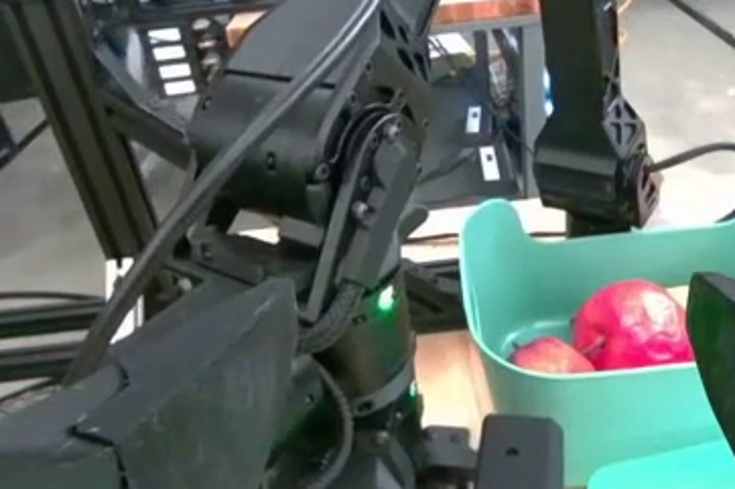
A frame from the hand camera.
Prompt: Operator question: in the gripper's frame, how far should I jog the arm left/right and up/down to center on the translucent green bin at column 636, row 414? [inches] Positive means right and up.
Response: 3.6, -6.8

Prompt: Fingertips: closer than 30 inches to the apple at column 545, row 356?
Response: Yes.

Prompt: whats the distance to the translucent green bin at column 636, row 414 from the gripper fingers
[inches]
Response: 10.8

